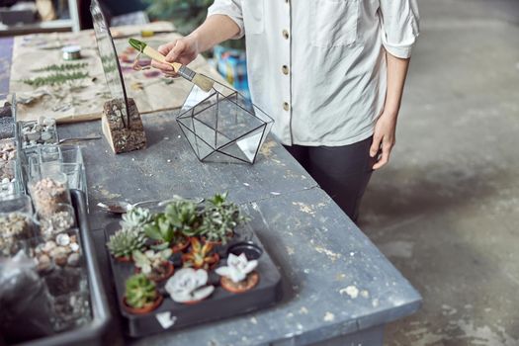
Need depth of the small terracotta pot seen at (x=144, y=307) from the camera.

I'd estimate 152 cm.

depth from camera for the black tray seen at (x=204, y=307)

Around 154 cm.

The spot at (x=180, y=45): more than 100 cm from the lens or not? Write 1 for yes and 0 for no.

1

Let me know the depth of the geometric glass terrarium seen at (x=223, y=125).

About 219 cm from the camera.

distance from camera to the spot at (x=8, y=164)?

Around 199 cm.

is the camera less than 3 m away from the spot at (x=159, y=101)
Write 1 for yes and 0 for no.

1

